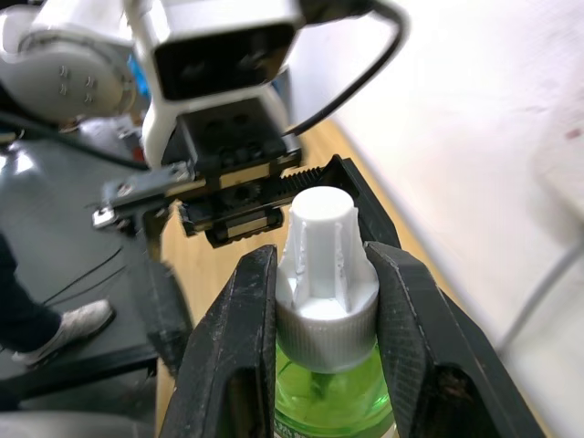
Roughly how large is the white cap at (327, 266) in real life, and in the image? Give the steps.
Physical span ≈ 4.3 cm
Endpoints: (327, 187), (327, 372)
Apparent span = 372 − 187 = 185 px
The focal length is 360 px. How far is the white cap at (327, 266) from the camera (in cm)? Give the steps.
Depth = focal length × physical span / apparent span = 360 × 4.3 / 185 = 8.4 cm
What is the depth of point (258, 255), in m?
0.09
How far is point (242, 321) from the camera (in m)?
0.07
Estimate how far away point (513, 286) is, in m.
0.28
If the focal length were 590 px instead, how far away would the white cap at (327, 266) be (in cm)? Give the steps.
Depth = focal length × physical span / apparent span = 590 × 4.3 / 185 = 13.7 cm
